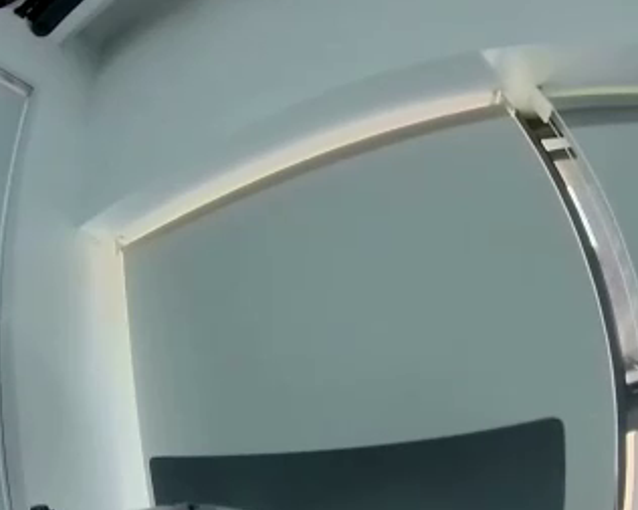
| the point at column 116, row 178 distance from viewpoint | 86.6 cm |
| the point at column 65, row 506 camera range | 38.2 cm |
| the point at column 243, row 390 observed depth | 69.1 cm |
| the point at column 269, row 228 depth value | 84.8 cm |
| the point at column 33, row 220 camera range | 66.1 cm |
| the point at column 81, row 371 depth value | 61.9 cm |
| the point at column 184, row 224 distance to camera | 91.7 cm |
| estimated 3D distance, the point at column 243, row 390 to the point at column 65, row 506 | 57.4 cm |
